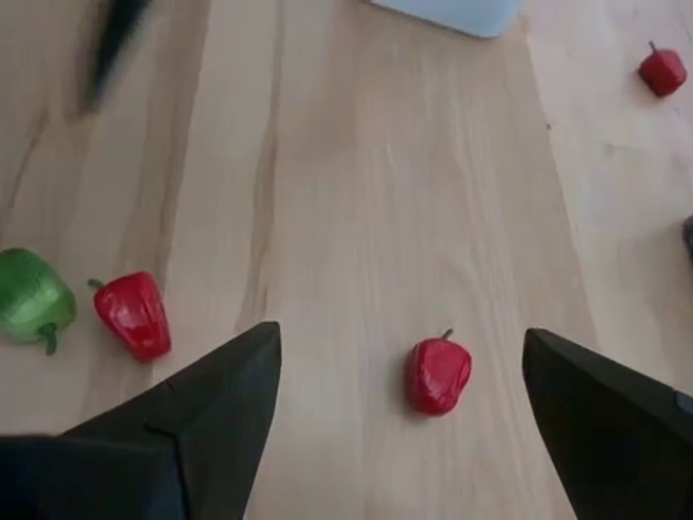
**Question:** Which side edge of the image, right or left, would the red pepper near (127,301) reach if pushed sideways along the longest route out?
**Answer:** right

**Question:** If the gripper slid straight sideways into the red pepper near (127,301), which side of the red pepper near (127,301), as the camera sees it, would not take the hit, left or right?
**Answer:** left

